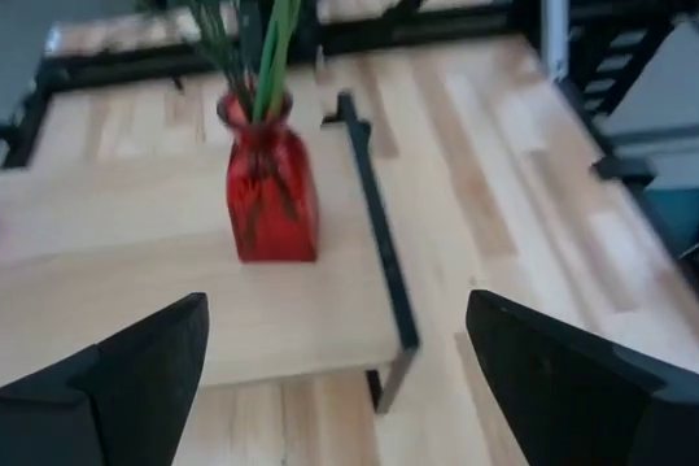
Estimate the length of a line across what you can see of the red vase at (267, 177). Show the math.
Physical size ≈ 5.0 cm
Opposite edges: (228, 181), (310, 173)
Size in the image = √((310 - 228)² + (181 - 173)²) = 82 px
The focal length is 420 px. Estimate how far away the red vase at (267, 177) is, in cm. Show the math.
Distance = focal length × physical size / size in the image = 420 × 5.0 / 82 = 25.6 cm
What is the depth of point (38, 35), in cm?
228.5
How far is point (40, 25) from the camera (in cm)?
234.1
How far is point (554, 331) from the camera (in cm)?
7.9
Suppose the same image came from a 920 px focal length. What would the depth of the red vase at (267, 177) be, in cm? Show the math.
Distance = focal length × physical size / size in the image = 920 × 5.0 / 82 = 56.1 cm
